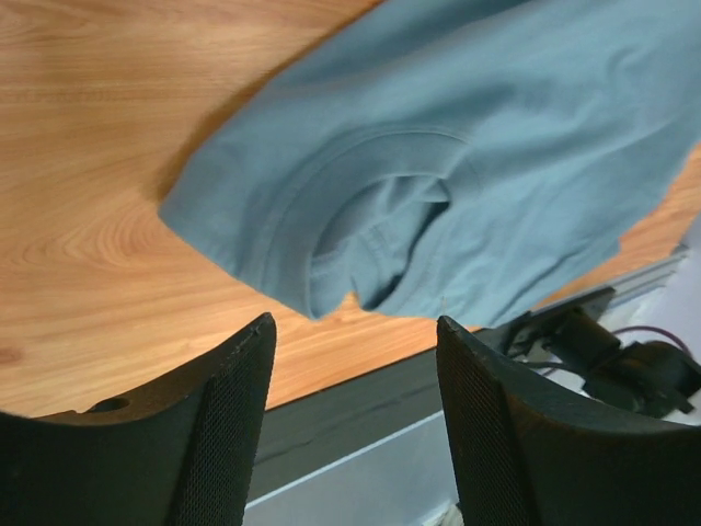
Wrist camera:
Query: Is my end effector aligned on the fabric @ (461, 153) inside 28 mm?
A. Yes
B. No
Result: B. No
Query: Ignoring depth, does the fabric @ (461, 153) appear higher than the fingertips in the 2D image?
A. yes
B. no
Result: A. yes
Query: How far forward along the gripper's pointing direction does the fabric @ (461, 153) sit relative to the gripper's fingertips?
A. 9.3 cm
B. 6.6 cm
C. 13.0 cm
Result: C. 13.0 cm
